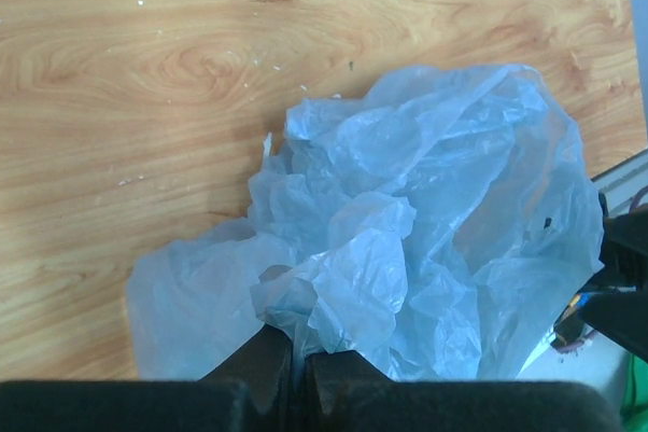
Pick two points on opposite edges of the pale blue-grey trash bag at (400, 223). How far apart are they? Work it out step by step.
True span: about 20.6 cm
Edges: (214, 228), (601, 219)
Span in pixels = sqrt((601 - 214)^2 + (228 - 219)^2) = 387 px
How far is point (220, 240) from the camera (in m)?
0.246
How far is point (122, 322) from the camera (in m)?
0.230
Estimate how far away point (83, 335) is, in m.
0.221
